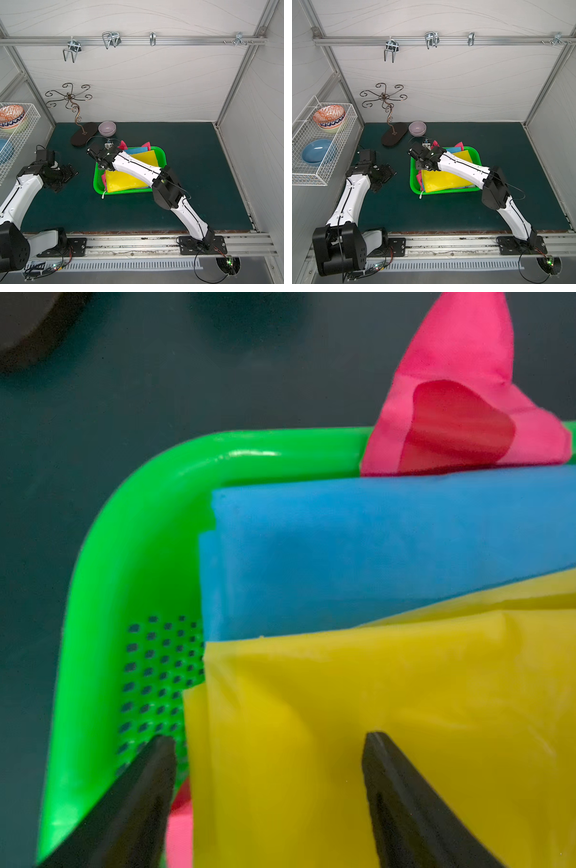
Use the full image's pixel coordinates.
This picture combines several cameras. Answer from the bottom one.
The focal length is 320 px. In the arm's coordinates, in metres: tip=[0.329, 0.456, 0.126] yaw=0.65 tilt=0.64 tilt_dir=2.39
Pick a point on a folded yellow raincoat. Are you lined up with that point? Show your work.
Folded yellow raincoat: at (438, 716)
Spot straight below the gripper: (272, 762)
Error right in the picture ≈ 0.049 m
Error up in the picture ≈ 0.013 m
Picture right, in the arm's axes = (cos(yaw), sin(yaw)) = (cos(0.65), sin(0.65)) = (0.796, 0.605)
Picture up, in the arm's axes = (-sin(yaw), cos(yaw)) = (-0.605, 0.796)
Move = error right × picture right + error up × picture up = 0.049 × (0.796, 0.605) + 0.013 × (-0.605, 0.796) = (0.031, 0.040) m
New position = tip + move = (0.329, 0.456) + (0.031, 0.040) = (0.360, 0.496) m
Length of the move = √(0.031² + 0.040²) = 0.051 m
Lined up (within 0.02 m)? 0.051 ≥ 0.02, so no
